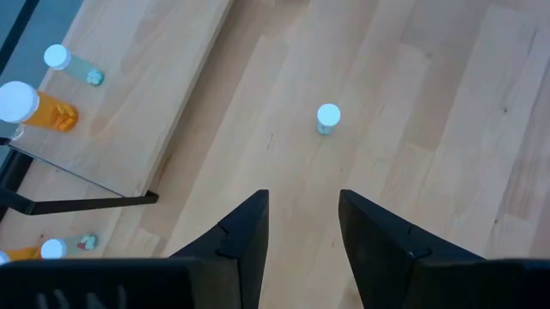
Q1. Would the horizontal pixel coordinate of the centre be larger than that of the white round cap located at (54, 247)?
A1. Yes

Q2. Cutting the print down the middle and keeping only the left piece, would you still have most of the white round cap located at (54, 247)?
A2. Yes

